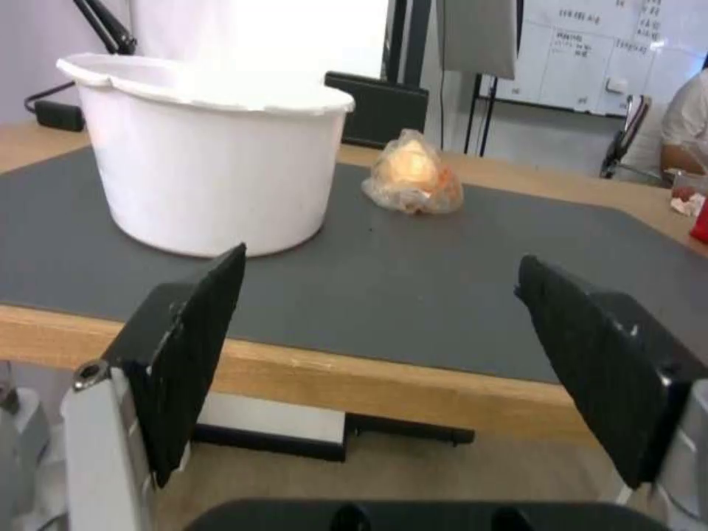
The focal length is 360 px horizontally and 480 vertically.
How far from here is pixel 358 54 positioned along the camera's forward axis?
772 mm

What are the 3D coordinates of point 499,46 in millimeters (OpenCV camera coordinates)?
(696, -786, 1681)

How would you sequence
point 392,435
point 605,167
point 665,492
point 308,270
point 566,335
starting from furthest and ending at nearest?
point 605,167
point 392,435
point 308,270
point 566,335
point 665,492

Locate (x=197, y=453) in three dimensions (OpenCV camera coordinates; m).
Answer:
(-0.471, 0.424, 1.082)

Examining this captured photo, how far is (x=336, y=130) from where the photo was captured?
0.294 metres

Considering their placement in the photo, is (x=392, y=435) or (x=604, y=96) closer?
(x=392, y=435)

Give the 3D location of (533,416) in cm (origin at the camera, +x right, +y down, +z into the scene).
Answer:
(11.0, 6.8, 21.5)

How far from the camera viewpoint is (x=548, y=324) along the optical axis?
0.373ft

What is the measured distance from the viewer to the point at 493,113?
289.9 centimetres

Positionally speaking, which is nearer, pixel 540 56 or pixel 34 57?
pixel 34 57

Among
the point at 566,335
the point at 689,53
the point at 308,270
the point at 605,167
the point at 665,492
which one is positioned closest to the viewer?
the point at 665,492

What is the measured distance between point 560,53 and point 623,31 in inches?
17.72

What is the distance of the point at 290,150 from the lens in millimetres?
258

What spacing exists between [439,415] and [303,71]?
704 millimetres

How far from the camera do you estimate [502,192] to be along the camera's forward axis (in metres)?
0.562

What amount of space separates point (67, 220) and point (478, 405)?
337 millimetres

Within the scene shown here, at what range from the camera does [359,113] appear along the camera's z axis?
0.687 metres

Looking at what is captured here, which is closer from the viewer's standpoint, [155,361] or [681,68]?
[155,361]

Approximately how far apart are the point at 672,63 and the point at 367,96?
3.194m

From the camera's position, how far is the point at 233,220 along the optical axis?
0.859 ft

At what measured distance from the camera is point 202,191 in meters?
0.247

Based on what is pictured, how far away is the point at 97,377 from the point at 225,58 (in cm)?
82.1

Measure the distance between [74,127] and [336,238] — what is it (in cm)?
43.1
